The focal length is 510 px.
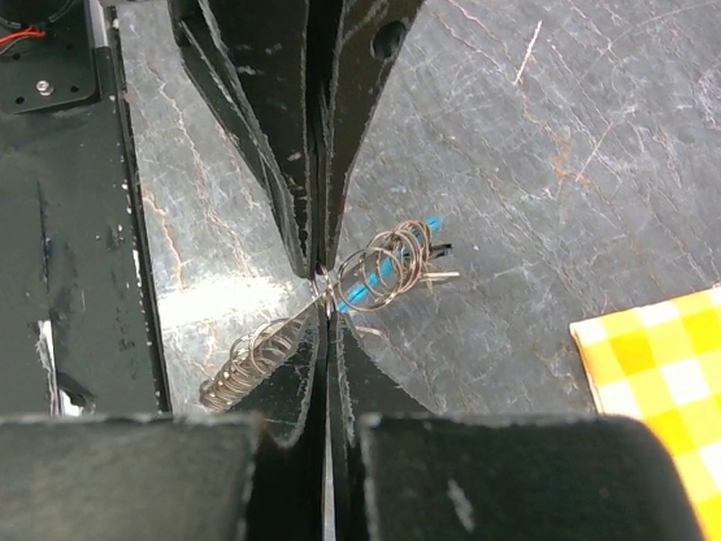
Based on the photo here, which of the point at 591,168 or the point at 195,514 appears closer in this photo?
the point at 195,514

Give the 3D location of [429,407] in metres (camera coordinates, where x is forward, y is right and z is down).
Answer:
(0.319, 0.042, 0.085)

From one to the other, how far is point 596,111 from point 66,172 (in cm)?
39.3

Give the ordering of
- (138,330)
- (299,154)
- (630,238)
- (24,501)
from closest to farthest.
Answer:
(24,501), (299,154), (138,330), (630,238)

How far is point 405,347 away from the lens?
33.0cm

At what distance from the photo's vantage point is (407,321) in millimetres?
334

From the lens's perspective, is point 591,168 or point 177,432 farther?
point 591,168

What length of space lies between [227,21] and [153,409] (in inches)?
10.99

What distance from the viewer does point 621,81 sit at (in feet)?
1.297

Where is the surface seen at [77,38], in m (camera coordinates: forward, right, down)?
(0.373, -0.218, -0.178)

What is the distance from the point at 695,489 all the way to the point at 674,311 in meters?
0.106

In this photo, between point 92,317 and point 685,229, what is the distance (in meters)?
0.408

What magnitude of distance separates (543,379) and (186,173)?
27.9 centimetres

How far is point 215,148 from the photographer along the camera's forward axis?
1.189 ft

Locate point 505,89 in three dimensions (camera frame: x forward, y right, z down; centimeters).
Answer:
(38.8, 11.1, -13.8)

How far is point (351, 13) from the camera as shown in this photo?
94 mm

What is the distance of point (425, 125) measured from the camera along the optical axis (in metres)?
0.375

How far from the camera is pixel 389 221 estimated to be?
35.3cm

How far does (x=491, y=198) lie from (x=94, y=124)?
0.966 ft

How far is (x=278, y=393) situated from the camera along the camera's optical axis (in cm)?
8.9

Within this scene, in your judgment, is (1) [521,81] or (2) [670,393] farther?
(1) [521,81]

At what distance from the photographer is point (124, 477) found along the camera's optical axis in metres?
0.031

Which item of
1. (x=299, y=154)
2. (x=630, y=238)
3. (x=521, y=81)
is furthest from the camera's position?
(x=521, y=81)
